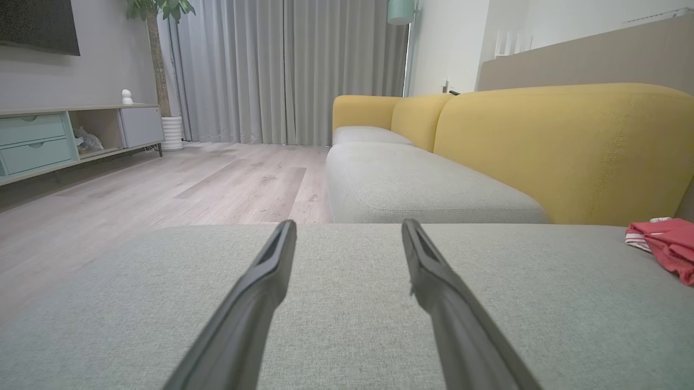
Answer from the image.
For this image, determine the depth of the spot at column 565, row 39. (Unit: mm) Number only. 1338
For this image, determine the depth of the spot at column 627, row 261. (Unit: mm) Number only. 364
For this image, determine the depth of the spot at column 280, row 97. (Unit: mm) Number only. 3414
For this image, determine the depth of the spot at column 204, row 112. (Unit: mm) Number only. 3409
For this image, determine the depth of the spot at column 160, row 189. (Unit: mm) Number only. 1693
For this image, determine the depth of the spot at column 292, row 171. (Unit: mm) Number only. 2247
